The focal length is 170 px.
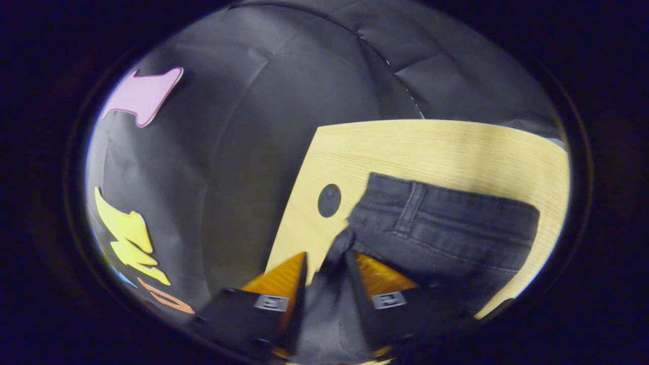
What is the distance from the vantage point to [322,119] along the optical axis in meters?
0.359

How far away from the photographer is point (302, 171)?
13.59 inches

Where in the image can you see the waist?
[446,218]

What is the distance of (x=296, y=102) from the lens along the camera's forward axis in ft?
1.052

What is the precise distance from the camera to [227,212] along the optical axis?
0.302 meters

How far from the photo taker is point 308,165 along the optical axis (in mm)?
333

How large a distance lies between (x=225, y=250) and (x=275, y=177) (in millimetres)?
244

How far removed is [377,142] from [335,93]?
24.8cm

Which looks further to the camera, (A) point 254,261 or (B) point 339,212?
(A) point 254,261

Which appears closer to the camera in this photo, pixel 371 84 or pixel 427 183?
pixel 427 183

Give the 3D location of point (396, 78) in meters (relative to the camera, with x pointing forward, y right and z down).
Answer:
(0.411, 0.251, -0.440)

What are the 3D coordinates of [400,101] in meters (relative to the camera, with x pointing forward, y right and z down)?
(0.446, 0.261, -0.337)

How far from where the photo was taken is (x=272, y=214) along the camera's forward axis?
367mm

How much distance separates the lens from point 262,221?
35.6 centimetres

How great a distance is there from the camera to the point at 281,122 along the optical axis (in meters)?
0.321

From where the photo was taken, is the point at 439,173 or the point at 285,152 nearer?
the point at 439,173

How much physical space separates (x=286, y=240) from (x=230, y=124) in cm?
29.6

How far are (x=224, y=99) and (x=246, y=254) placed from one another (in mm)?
415
